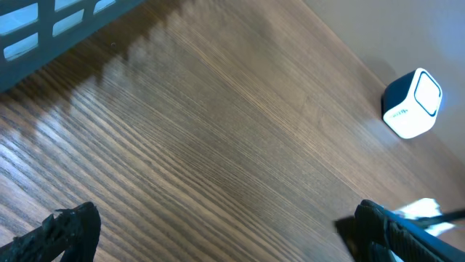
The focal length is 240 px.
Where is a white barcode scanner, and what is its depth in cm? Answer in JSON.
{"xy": [413, 103], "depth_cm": 45.6}
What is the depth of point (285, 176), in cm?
27.5
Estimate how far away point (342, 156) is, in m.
0.357
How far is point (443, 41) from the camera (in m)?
0.495
